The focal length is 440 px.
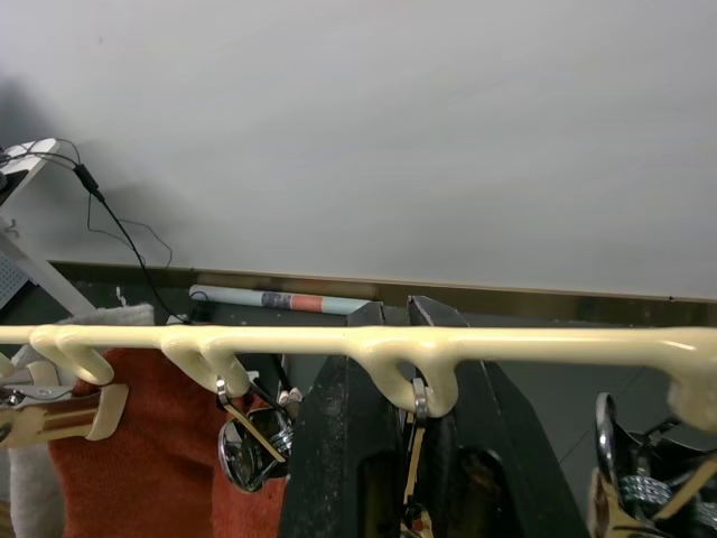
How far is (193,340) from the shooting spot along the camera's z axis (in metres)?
0.075

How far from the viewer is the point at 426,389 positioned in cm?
6.7

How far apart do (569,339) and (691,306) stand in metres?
1.045

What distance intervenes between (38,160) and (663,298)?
4.348 feet

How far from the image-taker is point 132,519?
0.141 meters

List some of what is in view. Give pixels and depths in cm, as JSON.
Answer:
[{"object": "bar", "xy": [538, 345], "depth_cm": 6.1}, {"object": "small metal clip", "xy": [417, 450], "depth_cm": 6.9}]

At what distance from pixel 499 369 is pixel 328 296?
3.735 feet

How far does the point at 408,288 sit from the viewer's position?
1.092m

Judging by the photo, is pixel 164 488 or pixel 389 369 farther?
pixel 164 488

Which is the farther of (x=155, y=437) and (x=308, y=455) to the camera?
(x=155, y=437)

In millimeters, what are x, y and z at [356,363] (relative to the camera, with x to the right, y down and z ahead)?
(0, 16, 72)

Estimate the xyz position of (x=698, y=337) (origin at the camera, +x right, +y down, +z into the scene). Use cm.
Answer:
(4.9, 1.0, 6.2)

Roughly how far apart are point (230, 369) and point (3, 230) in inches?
42.94

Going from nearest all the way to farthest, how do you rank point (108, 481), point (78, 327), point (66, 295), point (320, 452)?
point (320, 452), point (78, 327), point (108, 481), point (66, 295)

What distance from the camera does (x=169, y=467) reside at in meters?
0.142

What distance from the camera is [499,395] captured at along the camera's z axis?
67mm

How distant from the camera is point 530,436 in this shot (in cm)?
6.2

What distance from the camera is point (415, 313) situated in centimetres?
9.1
